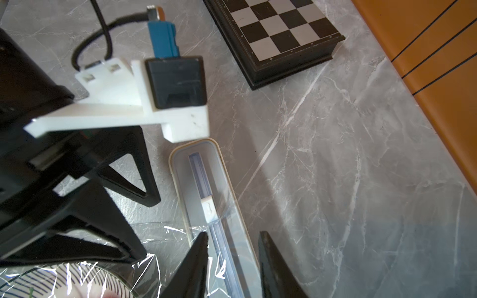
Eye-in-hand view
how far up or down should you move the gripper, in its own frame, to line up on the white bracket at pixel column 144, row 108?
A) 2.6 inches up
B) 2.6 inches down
A
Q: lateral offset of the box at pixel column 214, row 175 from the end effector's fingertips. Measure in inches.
0.8 inches to the left
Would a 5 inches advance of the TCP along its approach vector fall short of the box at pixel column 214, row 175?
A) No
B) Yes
A
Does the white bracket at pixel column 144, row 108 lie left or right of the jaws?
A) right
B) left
B
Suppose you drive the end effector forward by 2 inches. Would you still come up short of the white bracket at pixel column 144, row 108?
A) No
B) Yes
A
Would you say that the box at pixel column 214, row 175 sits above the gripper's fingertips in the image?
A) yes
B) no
A
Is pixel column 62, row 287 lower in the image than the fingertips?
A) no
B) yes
B
